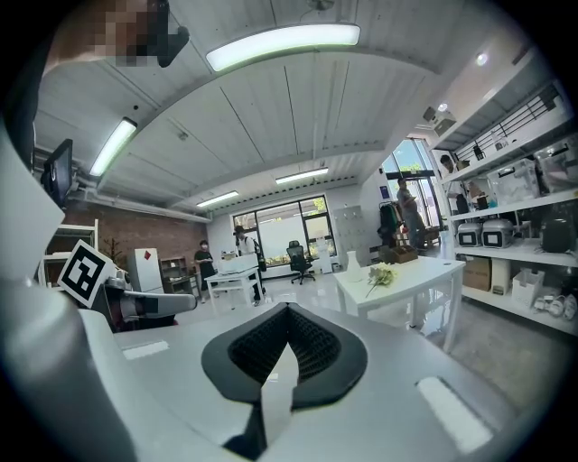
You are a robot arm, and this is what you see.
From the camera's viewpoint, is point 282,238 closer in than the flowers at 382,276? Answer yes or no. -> no
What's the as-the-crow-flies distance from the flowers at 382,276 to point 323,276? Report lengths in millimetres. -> 3199 millimetres
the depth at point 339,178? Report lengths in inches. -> 161.1 inches
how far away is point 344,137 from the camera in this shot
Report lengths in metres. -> 2.168 metres
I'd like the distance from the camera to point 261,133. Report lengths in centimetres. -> 182.5 centimetres
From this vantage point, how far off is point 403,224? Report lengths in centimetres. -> 344.8 centimetres
